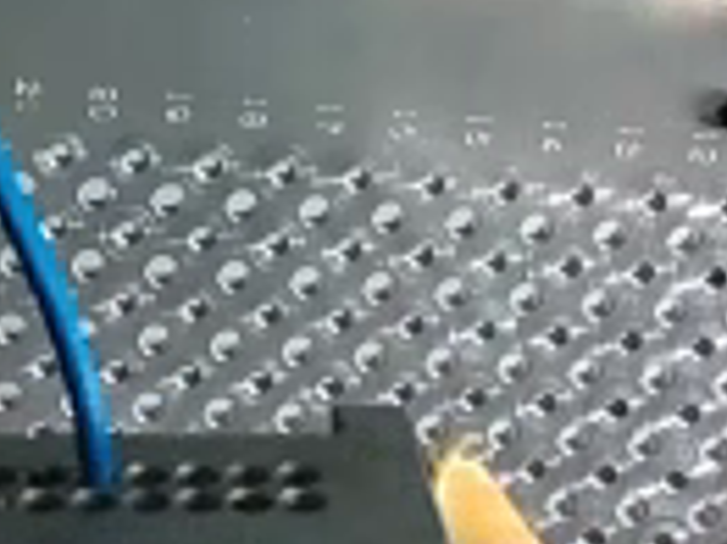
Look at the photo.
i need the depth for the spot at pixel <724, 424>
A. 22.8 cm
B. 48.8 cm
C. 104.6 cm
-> B
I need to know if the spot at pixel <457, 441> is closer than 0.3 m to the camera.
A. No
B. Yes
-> A
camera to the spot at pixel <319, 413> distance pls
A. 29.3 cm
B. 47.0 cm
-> B
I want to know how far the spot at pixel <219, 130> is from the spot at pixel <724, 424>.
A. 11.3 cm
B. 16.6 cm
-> B
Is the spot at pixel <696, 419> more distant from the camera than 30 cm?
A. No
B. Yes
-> B
